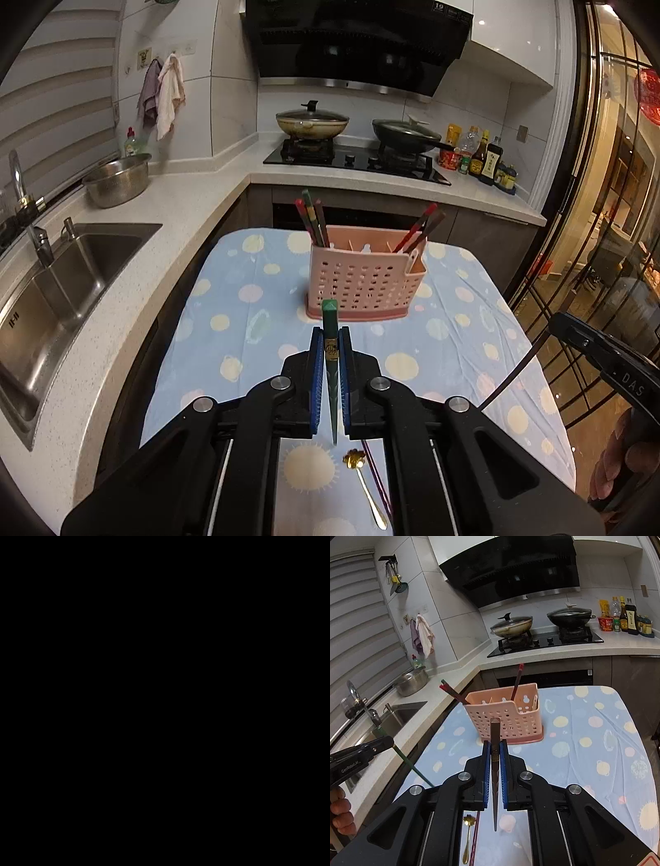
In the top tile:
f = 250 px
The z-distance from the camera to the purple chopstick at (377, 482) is 8.5 in.
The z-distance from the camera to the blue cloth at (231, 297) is 16.8 in.
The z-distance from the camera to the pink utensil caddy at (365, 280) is 14.4 in.
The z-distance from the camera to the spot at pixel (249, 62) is 33.0 in.
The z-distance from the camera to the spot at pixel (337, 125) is 35.9 in.
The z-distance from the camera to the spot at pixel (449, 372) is 13.8 in.
